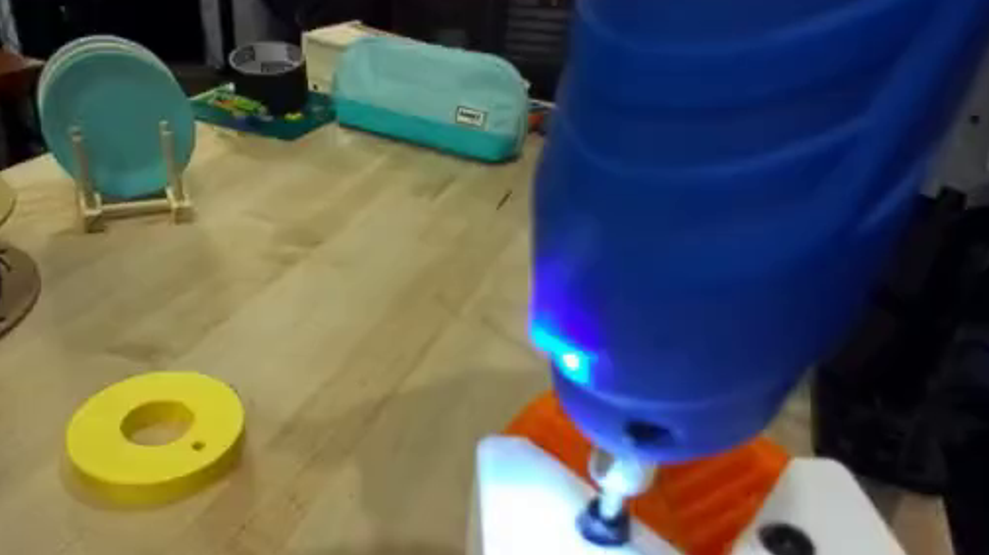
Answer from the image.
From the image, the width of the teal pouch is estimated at 10.1 centimetres.
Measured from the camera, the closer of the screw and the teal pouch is the screw.
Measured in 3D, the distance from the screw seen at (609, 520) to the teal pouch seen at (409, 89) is 72.4 centimetres.
